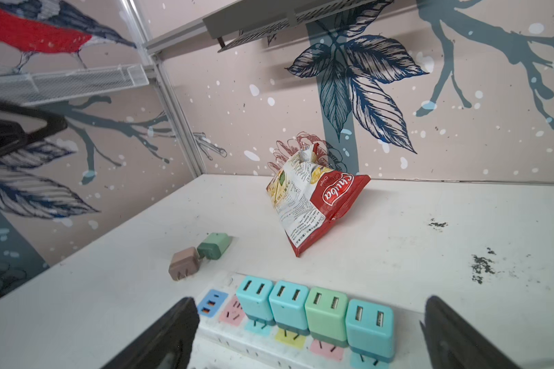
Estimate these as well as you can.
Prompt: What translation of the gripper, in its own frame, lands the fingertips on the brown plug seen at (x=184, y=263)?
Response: Left by 0.216 m, then down by 0.219 m, then forward by 0.233 m.

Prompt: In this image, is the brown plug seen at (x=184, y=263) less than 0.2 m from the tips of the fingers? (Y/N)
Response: N.

